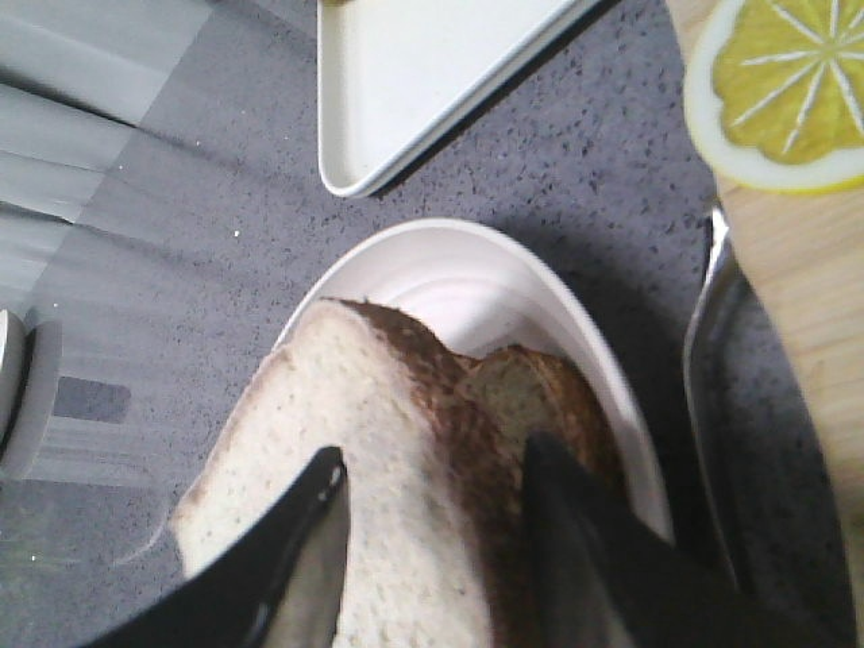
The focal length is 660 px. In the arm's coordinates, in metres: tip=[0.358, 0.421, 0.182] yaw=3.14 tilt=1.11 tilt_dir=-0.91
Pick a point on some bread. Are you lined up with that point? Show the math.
Bread: at (429, 424)
Spot straight below the gripper: (458, 492)
Gap right in the picture ≈ -0.004 m
Gap up in the picture ≈ 0.013 m
Picture right, in the arm's axes = (cos(yaw), sin(yaw)) = (cos(3.14), sin(3.14)) = (-1.000, 0.002)
Picture up, in the arm's axes = (-sin(yaw), cos(yaw)) = (-0.002, -1.000)
Move = gap right × picture right + gap up × picture up = -0.004 × (-1.000, 0.002) + 0.013 × (-0.002, -1.000) = (0.004, -0.013) m
Goal = tip + move = (0.358, 0.421) + (0.004, -0.013) = (0.362, 0.408) m
Length of the move = √(0.004² + (-0.013)²) = 0.014 m
Lined up (within 0.02 m)? 0.014 < 0.02, so yes
